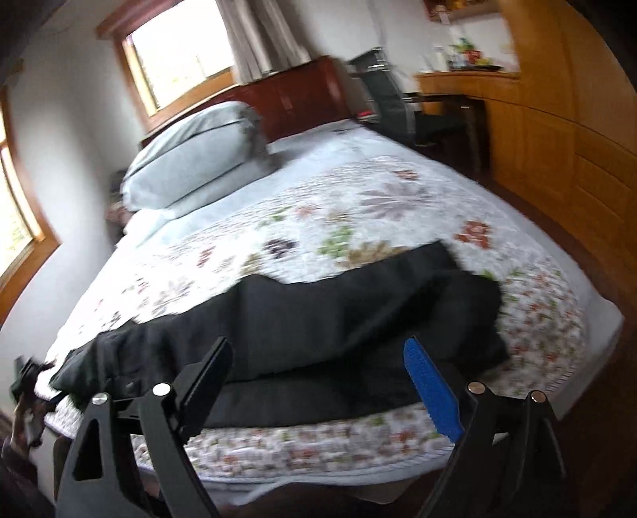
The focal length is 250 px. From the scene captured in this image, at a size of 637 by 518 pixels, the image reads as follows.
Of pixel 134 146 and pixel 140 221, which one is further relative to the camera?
pixel 134 146

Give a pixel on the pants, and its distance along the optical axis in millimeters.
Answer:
(319, 319), 288 millimeters

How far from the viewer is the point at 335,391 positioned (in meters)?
0.233

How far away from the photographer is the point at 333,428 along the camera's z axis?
0.212m

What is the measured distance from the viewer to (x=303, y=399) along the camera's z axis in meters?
0.237

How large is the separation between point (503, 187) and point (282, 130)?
176.5 centimetres

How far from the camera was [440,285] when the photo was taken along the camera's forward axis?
268 mm

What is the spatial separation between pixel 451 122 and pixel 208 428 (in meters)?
1.708

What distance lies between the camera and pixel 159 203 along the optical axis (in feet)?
3.318

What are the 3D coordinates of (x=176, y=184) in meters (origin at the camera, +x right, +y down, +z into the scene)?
(-0.667, -0.400, 0.965)

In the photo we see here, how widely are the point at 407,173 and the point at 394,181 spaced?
6.0cm

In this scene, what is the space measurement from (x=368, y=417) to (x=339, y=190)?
1.860 ft

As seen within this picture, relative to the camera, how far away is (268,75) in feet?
5.018

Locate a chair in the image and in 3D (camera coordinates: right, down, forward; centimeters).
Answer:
[402, 108], at (48.2, -90.5, 109.3)

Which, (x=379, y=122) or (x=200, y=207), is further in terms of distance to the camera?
(x=379, y=122)

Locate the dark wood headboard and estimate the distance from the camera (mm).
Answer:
[295, 100], 1680 mm

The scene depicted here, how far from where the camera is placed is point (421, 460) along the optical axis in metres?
0.158

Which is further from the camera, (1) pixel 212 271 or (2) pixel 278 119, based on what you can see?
(2) pixel 278 119

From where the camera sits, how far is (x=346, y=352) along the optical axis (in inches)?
9.85

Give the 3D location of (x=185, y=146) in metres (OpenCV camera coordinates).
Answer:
(-0.623, -0.583, 0.926)
